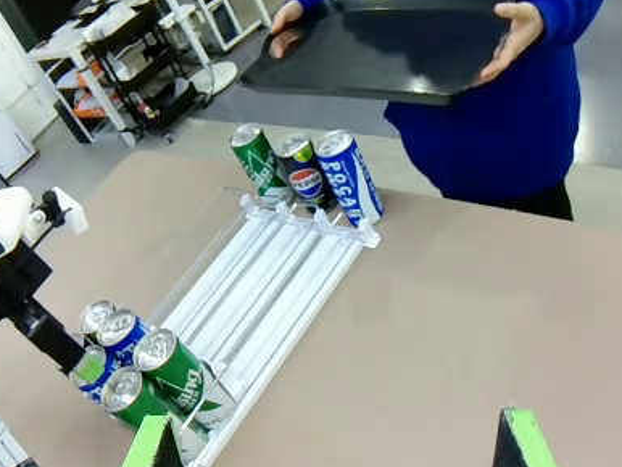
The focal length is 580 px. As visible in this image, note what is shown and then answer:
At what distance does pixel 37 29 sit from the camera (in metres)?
4.129

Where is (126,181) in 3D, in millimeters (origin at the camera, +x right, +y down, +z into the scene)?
(-381, -108, 1170)

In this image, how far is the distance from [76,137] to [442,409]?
388.0 centimetres

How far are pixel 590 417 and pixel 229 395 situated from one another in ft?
1.298

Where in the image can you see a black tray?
[390, 41]

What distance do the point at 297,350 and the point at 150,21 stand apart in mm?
2958

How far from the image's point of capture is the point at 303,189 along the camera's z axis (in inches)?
32.08

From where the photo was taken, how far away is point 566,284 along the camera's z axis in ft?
1.976

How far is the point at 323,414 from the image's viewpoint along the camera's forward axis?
61.4 centimetres

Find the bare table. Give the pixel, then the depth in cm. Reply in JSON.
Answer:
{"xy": [527, 306], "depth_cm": 60.5}

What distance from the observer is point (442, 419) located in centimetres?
55.5

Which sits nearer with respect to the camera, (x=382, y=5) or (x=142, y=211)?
(x=382, y=5)

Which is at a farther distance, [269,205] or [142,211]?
[142,211]

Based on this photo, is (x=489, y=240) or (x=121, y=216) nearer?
(x=489, y=240)

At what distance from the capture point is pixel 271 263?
31.77 inches

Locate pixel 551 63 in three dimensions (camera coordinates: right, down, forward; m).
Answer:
(0.333, -0.239, 0.747)

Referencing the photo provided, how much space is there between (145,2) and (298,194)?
108.07 inches

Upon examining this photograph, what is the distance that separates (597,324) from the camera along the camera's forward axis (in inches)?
21.84

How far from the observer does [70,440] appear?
729 millimetres
